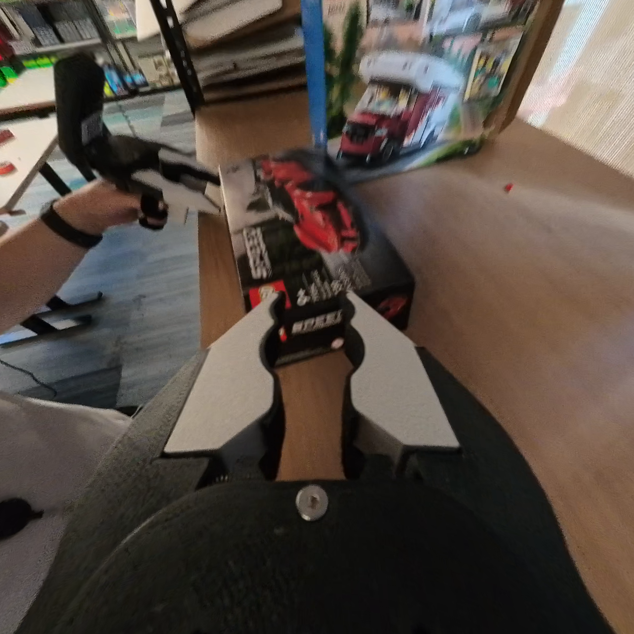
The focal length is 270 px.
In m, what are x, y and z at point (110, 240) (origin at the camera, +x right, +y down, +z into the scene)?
(-1.780, -0.660, 2.297)

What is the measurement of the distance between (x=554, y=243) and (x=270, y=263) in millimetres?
331

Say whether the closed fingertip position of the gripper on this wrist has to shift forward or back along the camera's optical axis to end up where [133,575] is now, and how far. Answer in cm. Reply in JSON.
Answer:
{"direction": "back", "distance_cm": 11.1}

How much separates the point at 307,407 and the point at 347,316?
0.131 meters

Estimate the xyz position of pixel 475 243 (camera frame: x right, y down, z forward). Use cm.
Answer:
(19.1, -8.8, 32.0)

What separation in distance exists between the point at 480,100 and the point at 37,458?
2.119 ft

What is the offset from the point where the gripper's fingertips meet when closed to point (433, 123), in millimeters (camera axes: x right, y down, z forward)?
(164, -257, 217)

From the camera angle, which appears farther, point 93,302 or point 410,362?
point 93,302

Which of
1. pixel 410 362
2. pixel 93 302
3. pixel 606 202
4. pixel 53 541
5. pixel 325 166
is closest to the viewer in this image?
pixel 410 362

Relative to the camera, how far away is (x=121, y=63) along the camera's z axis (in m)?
4.365

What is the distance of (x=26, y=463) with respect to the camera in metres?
0.227

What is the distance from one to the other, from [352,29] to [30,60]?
21.658 feet

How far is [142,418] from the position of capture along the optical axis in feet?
0.230

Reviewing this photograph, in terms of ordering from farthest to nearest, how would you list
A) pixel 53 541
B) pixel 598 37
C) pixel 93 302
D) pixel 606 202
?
1. pixel 93 302
2. pixel 598 37
3. pixel 606 202
4. pixel 53 541

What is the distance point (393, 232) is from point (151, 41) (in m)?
6.517

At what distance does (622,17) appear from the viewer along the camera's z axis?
352 mm

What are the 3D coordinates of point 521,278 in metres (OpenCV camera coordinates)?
(0.219, -0.041, 0.286)

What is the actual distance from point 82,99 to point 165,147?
0.093m

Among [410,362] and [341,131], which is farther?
[341,131]

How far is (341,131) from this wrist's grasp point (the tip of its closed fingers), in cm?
30.2

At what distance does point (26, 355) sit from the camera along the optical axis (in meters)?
1.682

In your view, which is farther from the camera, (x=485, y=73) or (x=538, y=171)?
(x=538, y=171)

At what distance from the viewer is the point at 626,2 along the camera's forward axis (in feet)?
1.131

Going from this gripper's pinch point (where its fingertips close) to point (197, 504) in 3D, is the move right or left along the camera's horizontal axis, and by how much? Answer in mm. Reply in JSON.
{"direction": "left", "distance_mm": 21}

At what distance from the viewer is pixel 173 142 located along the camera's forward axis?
3362 millimetres

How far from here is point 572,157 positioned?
1.349 feet

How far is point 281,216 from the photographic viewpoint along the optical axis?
0.891 feet
